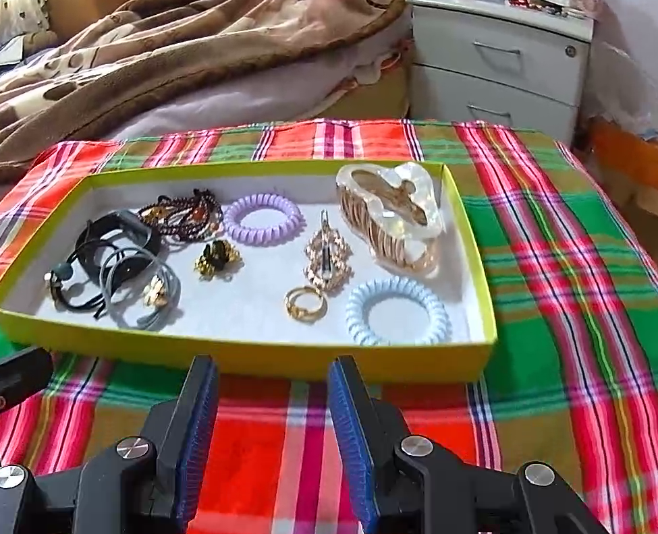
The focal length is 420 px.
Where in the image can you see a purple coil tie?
(262, 220)

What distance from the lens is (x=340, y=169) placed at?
0.266 metres

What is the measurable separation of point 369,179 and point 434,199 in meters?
0.049

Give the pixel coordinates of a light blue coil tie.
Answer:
(396, 311)

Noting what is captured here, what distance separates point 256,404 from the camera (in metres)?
0.181

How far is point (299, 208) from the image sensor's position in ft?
0.948

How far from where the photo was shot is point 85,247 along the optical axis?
242mm

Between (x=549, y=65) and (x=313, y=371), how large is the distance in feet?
2.576

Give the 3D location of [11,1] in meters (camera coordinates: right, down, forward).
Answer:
(-1.749, -1.566, 1.488)

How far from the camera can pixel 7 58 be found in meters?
1.523

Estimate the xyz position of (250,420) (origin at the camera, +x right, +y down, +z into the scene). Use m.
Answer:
(-0.034, 0.069, 0.175)

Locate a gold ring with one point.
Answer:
(305, 303)

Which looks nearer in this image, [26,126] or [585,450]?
[585,450]

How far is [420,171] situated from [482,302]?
3.55 inches

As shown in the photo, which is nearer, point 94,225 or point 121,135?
point 94,225

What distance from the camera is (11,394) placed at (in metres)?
0.109

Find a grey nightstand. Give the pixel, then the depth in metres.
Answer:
[499,65], 0.725 metres

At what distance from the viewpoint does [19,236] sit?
282 millimetres

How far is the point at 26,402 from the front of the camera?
0.560ft

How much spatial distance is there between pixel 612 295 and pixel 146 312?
28.5 centimetres

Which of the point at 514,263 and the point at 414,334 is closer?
the point at 414,334
